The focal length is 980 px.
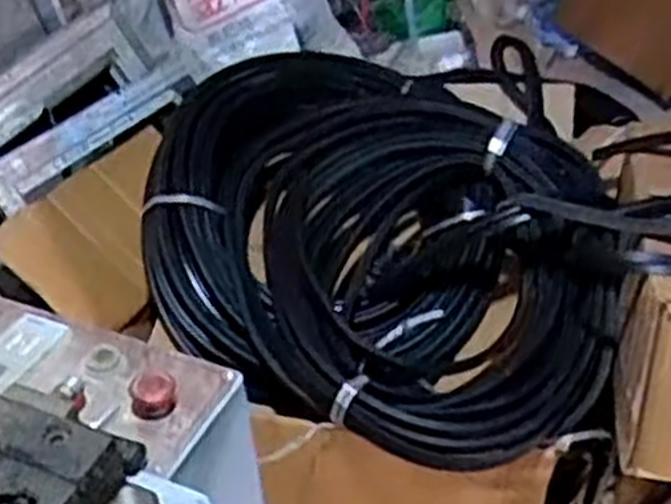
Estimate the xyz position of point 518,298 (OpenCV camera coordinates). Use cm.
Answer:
(28.5, 7.3, 155.9)

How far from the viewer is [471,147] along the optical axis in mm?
1622

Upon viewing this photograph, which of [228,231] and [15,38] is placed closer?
[228,231]

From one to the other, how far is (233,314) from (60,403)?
798 mm

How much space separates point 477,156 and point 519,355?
331 millimetres

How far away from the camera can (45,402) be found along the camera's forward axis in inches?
27.91

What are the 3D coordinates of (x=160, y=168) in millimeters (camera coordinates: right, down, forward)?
(-282, -134, 1559)

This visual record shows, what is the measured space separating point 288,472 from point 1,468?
3.080 feet

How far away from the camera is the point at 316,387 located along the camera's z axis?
1.380m

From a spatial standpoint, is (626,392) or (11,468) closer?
(11,468)

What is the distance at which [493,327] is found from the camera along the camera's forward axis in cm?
153.5

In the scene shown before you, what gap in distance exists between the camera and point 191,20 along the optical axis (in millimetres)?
2192

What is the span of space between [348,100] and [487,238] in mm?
388

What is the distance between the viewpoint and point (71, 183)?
1766 mm

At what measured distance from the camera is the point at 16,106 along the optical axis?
179.7 cm

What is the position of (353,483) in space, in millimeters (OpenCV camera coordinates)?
(27, 363, 1532)

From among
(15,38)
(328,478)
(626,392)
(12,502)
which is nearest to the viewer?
(12,502)

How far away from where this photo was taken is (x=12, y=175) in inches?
66.02

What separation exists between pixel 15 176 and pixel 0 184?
0.107ft

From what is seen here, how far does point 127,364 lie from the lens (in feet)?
2.830

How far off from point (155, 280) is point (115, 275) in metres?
0.171

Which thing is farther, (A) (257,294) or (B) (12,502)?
(A) (257,294)

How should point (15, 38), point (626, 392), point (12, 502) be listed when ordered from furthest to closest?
point (15, 38) → point (626, 392) → point (12, 502)
